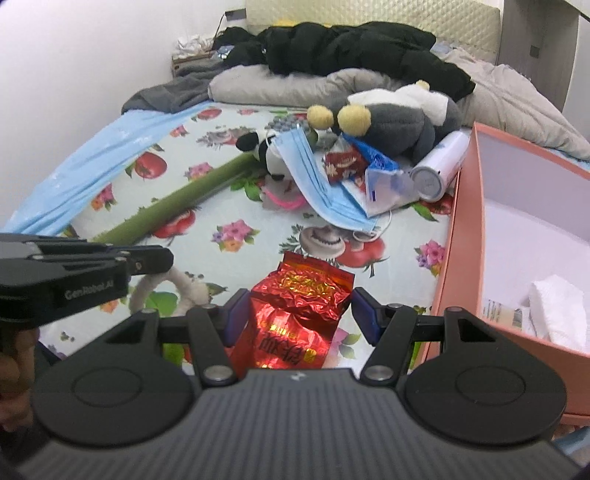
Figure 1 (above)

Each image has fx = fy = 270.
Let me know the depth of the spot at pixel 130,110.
81.2 cm
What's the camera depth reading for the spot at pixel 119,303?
26.1 cm
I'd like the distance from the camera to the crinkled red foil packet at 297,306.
13.4 cm
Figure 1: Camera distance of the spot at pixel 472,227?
19.0 cm
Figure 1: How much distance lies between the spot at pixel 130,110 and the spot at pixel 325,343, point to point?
106.6 cm
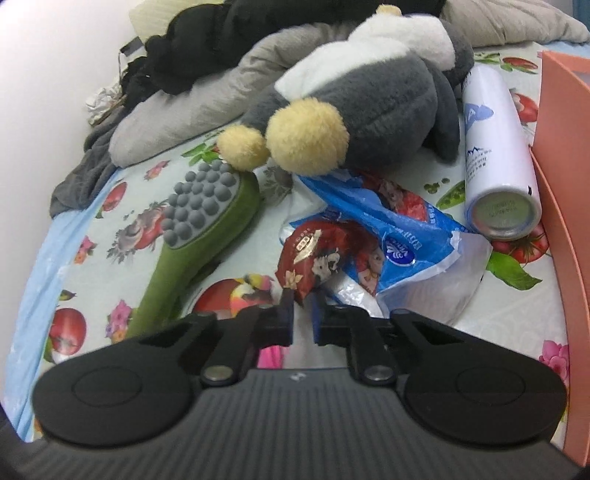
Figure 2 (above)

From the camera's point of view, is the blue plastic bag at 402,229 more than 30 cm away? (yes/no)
no
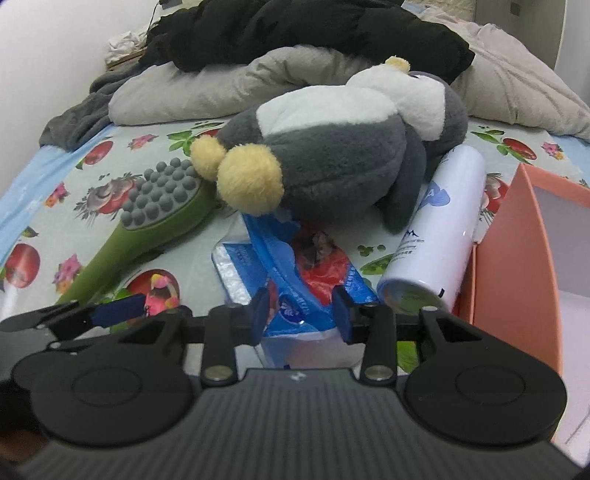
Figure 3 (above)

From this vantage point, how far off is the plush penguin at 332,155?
17.7 cm
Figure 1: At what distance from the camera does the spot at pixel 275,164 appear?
35.6 cm
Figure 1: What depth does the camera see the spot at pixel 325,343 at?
12.5 cm
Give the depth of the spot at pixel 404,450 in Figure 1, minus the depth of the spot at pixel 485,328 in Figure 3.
-10.3 cm
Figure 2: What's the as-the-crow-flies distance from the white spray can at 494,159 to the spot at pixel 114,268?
42.3 cm
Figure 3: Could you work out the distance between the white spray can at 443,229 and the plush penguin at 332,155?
9.9 cm
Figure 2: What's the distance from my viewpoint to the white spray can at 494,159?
14.7 cm
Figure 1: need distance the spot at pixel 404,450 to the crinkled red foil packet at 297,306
10.3 cm
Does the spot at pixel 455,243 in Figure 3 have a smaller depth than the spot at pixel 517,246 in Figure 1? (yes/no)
yes
